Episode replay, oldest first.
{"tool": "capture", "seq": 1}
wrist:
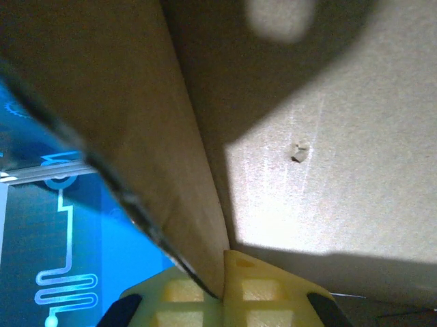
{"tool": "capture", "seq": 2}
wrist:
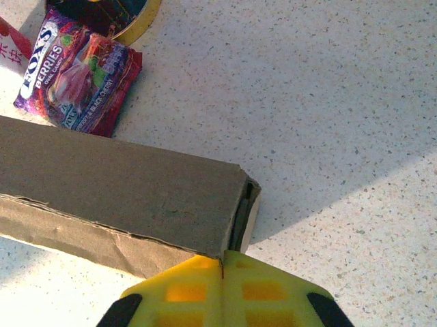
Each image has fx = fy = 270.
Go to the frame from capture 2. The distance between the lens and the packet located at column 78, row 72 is 28.6 centimeters.
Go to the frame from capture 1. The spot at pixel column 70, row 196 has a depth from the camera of 88.4 centimeters.
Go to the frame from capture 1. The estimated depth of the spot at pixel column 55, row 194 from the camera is 89.1 centimeters.
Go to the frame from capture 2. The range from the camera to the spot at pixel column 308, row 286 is 6.6 centimeters.
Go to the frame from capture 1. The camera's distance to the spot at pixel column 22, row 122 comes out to 63.1 centimeters.
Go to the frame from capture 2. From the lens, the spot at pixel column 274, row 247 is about 25.5 centimeters away.
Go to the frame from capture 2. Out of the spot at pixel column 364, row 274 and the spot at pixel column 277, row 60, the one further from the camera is the spot at pixel column 277, row 60.
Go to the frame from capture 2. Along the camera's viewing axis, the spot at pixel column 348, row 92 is 26.1 centimeters out.
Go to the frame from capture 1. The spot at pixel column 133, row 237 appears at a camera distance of 82.9 centimeters.
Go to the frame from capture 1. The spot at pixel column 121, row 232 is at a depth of 83.6 centimeters.
